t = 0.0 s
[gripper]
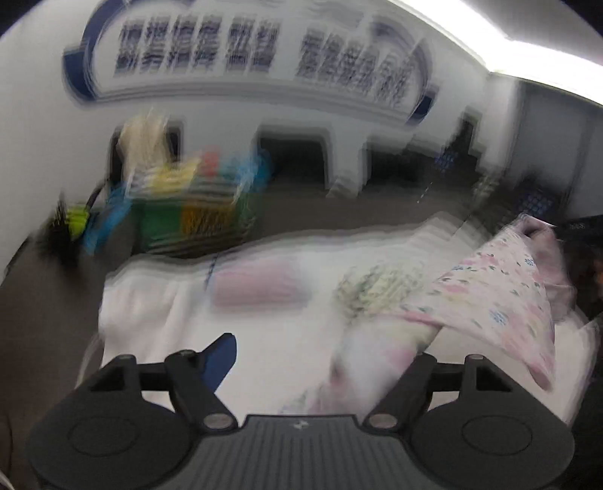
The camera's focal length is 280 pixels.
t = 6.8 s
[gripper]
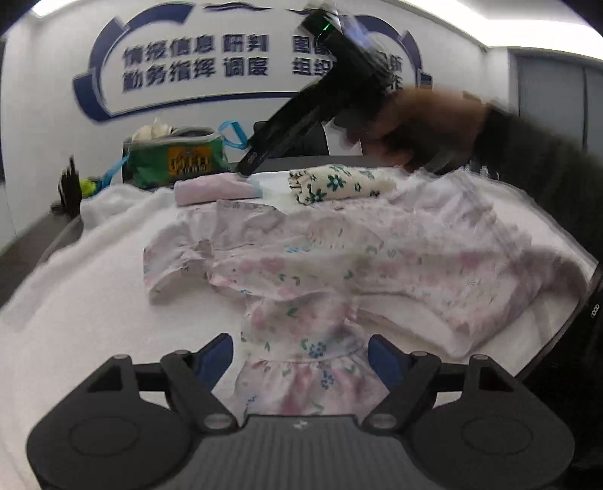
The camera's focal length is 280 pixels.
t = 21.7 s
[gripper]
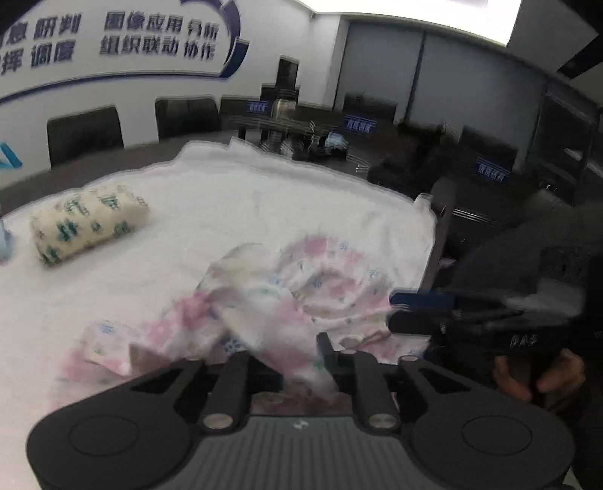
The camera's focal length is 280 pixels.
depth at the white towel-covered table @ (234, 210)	44 centimeters
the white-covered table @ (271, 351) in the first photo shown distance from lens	38 centimeters
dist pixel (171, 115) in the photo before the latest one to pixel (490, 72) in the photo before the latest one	427 centimeters
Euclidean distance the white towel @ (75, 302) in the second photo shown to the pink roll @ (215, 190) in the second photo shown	33 centimeters
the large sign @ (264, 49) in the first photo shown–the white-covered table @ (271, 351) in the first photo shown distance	254 centimeters
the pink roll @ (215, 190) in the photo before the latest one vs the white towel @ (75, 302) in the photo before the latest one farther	the pink roll
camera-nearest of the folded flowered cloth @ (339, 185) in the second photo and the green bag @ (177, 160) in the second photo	the folded flowered cloth
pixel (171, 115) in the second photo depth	205 centimeters
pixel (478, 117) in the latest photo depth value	278 centimeters
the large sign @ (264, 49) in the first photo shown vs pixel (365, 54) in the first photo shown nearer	the large sign @ (264, 49) in the first photo shown
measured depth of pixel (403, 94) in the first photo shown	258 centimeters
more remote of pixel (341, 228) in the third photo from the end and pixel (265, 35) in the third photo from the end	pixel (265, 35) in the third photo from the end
